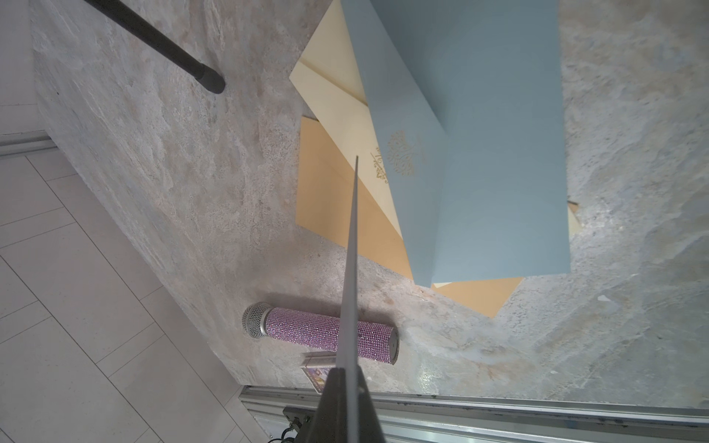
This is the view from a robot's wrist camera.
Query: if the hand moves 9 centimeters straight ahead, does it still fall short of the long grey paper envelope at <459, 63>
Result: yes
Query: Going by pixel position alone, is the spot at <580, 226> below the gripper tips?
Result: no
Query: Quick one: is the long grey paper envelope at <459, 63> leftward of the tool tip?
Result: no
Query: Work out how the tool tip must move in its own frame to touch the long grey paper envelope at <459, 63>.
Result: right: 7.3 centimeters; up: 10.8 centimeters; forward: 12.7 centimeters
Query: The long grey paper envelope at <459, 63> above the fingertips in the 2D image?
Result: yes
